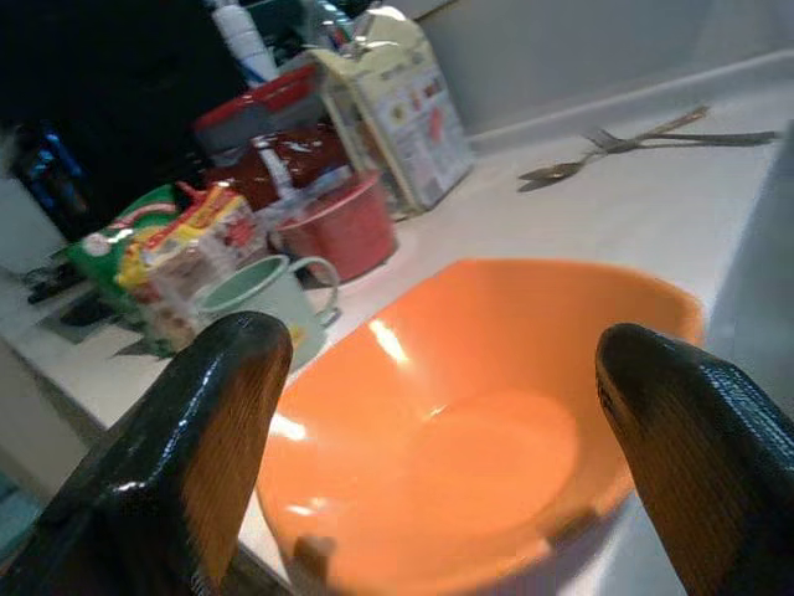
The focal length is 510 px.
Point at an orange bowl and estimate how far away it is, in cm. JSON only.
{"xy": [473, 422], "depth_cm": 26.7}
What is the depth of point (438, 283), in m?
0.305
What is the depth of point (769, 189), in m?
0.348
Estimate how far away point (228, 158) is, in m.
0.578
